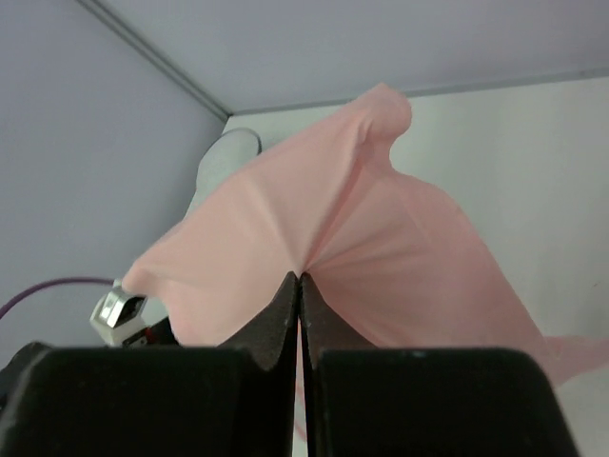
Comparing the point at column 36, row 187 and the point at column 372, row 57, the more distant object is the point at column 36, row 187.
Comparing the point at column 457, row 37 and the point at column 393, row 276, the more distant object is the point at column 457, row 37.
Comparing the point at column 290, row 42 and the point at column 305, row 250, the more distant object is the point at column 290, row 42.
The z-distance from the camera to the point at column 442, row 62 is 23 inches.
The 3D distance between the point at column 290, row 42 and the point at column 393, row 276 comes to 24 inches.
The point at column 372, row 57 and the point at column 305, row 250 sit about 23 inches from each other.
